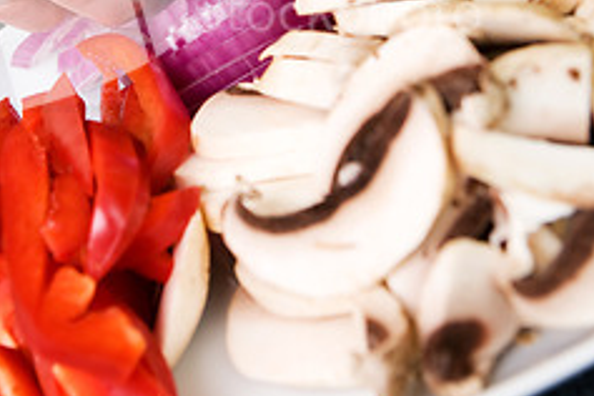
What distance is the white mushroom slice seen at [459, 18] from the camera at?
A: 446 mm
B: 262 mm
A

